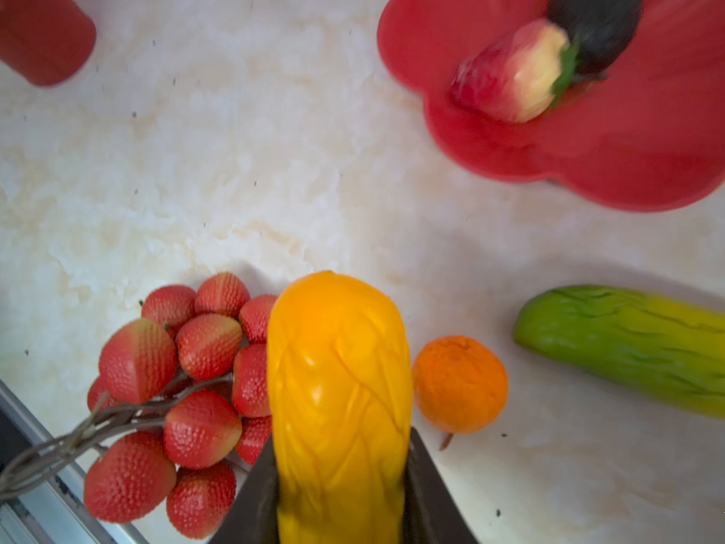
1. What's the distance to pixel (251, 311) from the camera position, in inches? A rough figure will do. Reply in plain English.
The distance between the lens and pixel (251, 311) is 7 in.
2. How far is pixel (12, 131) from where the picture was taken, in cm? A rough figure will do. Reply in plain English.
The range from the camera to pixel (12, 131) is 29 cm.
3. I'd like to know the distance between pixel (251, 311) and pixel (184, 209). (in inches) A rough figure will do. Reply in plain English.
The segment joining pixel (251, 311) and pixel (184, 209) has a length of 5 in.
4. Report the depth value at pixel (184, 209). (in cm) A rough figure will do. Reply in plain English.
Pixel (184, 209) is at a depth of 25 cm.
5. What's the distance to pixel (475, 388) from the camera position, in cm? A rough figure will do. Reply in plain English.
The distance from the camera to pixel (475, 388) is 16 cm.
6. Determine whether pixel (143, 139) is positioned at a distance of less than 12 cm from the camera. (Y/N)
N
